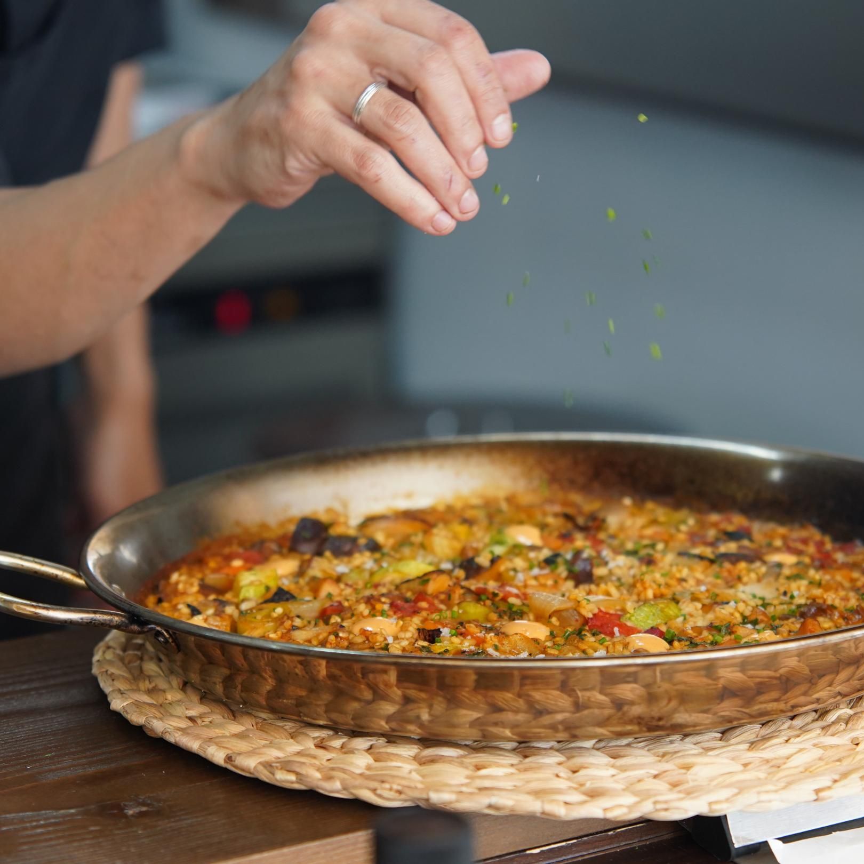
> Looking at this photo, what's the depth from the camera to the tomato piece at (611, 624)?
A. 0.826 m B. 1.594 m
A.
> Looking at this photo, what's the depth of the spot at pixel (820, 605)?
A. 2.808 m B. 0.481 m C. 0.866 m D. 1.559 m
C.
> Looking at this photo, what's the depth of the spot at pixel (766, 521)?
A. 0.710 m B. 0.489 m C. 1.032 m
C.
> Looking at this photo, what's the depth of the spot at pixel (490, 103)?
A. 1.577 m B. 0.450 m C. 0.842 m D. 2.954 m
C.
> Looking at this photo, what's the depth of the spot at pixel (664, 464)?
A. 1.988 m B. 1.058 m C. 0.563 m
B.
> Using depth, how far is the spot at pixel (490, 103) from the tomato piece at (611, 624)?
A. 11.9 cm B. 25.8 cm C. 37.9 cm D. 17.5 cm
B.
